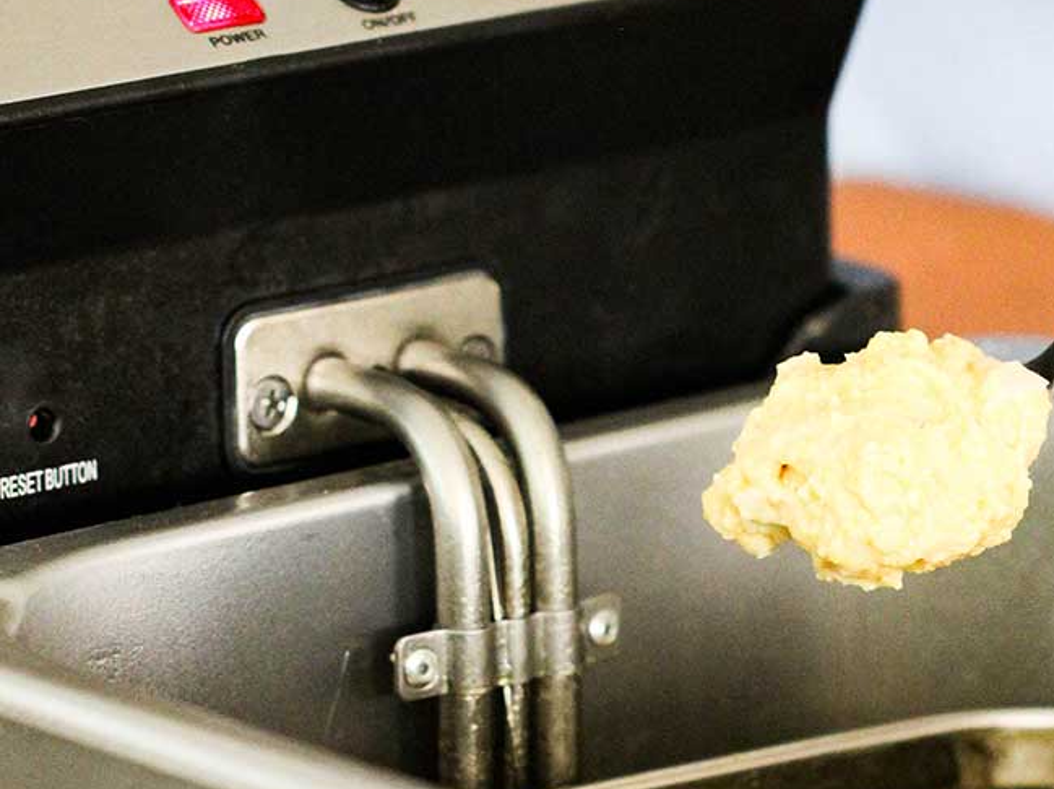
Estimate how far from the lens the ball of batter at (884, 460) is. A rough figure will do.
around 22 inches
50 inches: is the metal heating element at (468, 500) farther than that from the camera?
nope
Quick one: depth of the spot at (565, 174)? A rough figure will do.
around 25 inches
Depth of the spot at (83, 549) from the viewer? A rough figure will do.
around 23 inches
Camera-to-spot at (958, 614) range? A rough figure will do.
around 26 inches
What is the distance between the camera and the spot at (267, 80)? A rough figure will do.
around 23 inches
